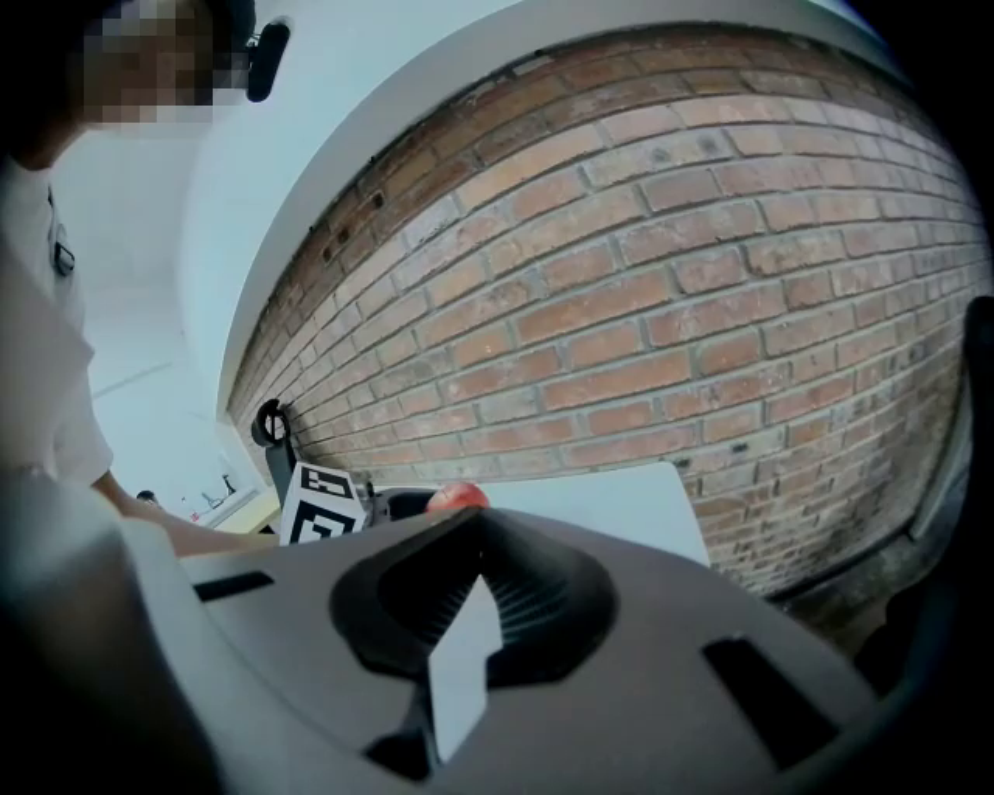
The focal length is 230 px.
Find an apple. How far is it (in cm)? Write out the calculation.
Location: (454, 499)
Edges: (431, 499), (485, 493)
Apparent size = √((485 - 431)² + (499 - 493)²) = 54 px
Actual size ≈ 6.5 cm
Depth = focal length × actual size / apparent size = 230 × 6.5 / 54 = 27.7 cm
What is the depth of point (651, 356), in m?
0.295
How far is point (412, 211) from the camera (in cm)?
33.4
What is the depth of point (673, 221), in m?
0.221
